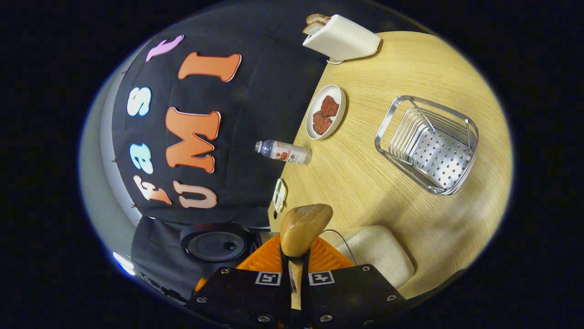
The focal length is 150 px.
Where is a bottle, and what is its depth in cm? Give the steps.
Position in the image: (285, 151)
Opposite edges: (255, 145), (311, 157)
Size in pixels = sqrt((311 - 255)^2 + (157 - 145)^2) = 57 px
True size: about 18.9 cm
Distance from the camera = focal length * true size / size in pixels = 150 * 18.9 / 57 = 49.7 cm
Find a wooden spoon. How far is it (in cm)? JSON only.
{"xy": [302, 227], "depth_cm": 8.9}
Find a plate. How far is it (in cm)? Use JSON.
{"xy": [325, 112], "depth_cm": 42.8}
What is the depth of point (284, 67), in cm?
48.2
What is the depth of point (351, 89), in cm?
32.8
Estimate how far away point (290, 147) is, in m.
0.461
